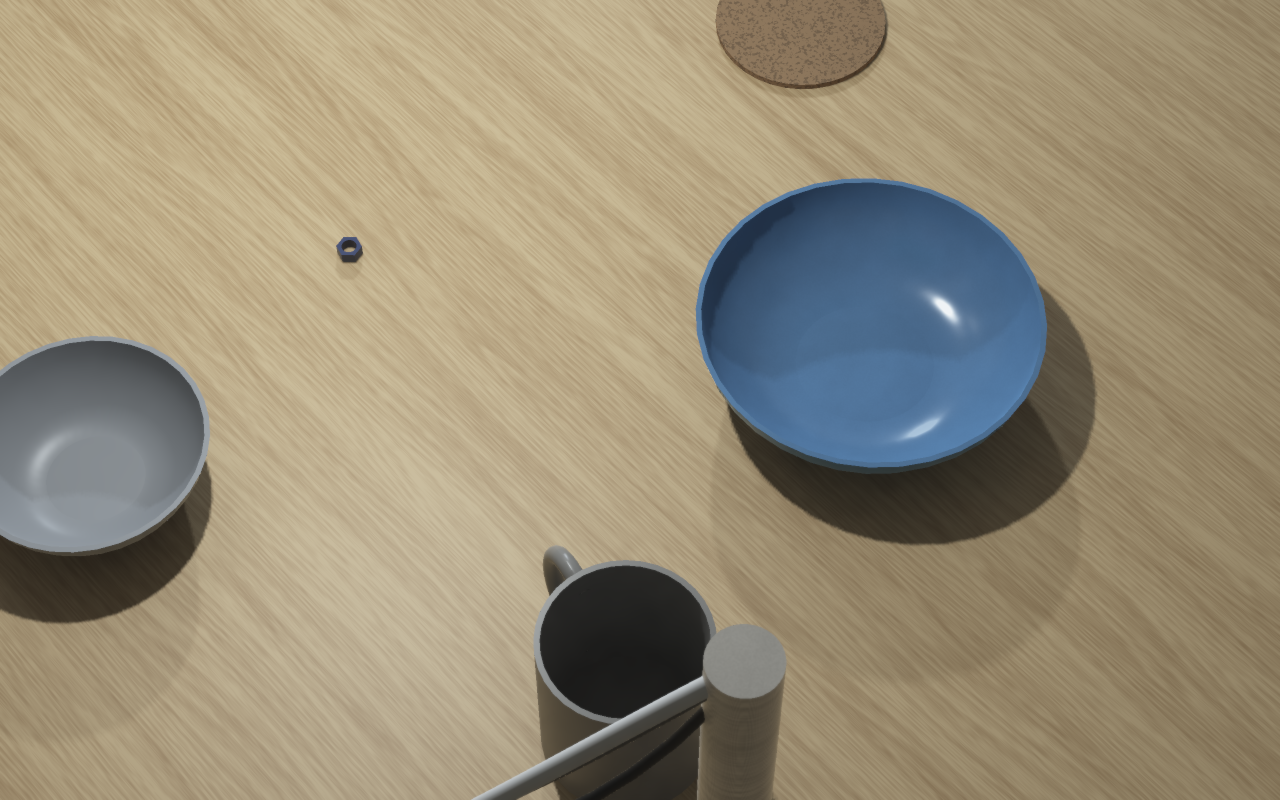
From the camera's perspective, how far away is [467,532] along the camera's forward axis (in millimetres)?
1324

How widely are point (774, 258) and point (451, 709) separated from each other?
1.049ft

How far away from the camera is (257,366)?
138.1 cm

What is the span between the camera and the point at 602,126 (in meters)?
1.473

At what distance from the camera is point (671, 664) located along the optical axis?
1271mm

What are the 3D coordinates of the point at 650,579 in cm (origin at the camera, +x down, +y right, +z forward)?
(8.7, 0.5, 120.6)

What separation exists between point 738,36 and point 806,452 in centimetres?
32.8

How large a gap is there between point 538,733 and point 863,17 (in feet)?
1.680

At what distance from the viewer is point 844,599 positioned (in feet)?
4.271

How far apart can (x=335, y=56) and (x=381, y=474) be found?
29.9 centimetres

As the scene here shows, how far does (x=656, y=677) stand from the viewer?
127.3 centimetres

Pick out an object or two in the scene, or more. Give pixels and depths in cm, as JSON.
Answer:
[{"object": "bowl", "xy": [96, 444], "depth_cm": 134.9}]

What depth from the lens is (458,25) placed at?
151.6 centimetres

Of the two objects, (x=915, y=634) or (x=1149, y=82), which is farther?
(x=1149, y=82)

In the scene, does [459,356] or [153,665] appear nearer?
[153,665]

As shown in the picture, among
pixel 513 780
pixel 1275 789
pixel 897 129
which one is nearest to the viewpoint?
pixel 513 780

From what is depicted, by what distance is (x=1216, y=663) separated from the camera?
128.1 centimetres

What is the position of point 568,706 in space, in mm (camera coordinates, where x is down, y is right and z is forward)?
(143, -33, 1157)
